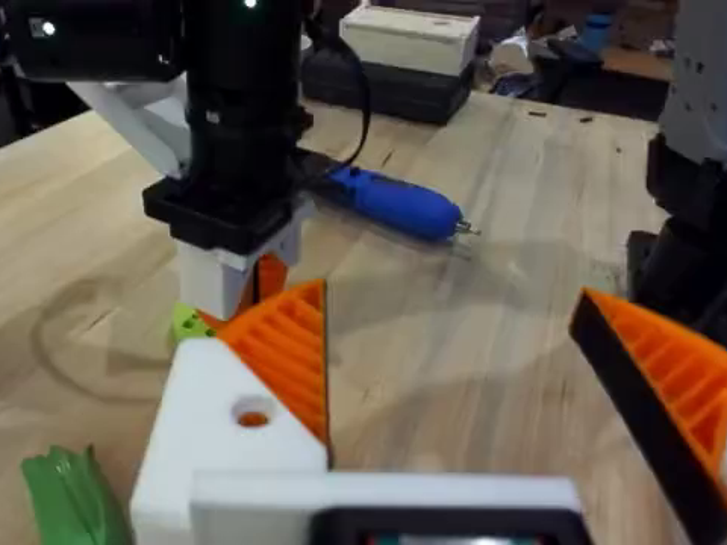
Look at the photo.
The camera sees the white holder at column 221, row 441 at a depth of 12 cm.
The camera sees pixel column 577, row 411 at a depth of 39 cm.
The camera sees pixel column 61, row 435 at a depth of 32 cm.
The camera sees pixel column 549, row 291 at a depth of 50 cm.
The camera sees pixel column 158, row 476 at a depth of 11 cm.
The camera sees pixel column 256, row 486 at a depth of 10 cm.
